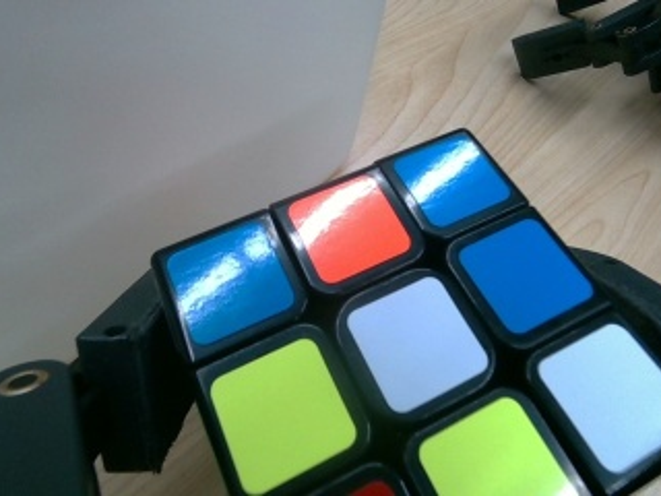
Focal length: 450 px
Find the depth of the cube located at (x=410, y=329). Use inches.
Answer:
Maybe 2.6 inches.
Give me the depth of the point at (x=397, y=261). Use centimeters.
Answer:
It's about 7.2 centimeters away.
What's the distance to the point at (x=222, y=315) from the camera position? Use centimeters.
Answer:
6.9 centimeters, roughly.
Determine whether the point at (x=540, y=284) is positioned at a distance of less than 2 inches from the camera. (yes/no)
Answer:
No
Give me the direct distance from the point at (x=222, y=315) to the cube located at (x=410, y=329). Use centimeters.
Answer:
2.9 centimeters or so.
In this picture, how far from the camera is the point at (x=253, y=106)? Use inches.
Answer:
I'd say 4.7 inches.
